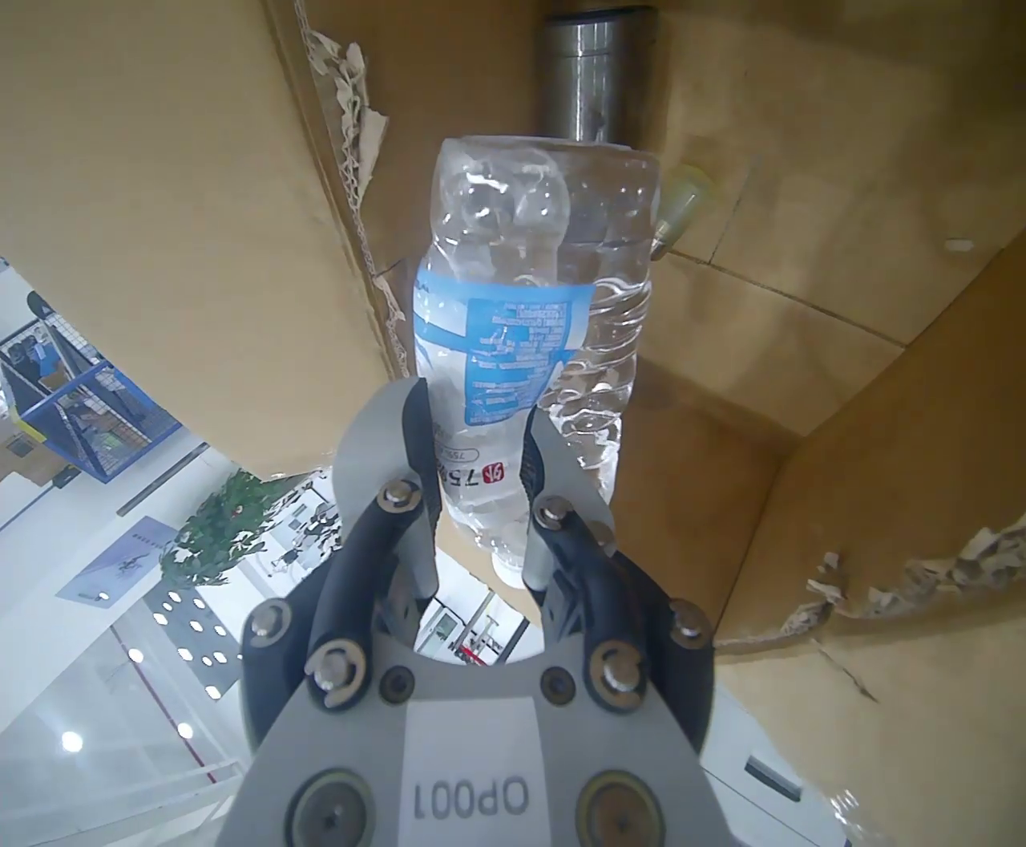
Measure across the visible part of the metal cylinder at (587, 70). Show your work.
Actual span ≈ 5.0 cm
Endpoints: (540, 66), (650, 77)
Span in pixels = √((650 - 540)² + (77 - 66)²) = 111 px
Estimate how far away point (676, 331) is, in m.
0.273
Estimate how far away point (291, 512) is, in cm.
448.7
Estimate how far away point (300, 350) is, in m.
0.182
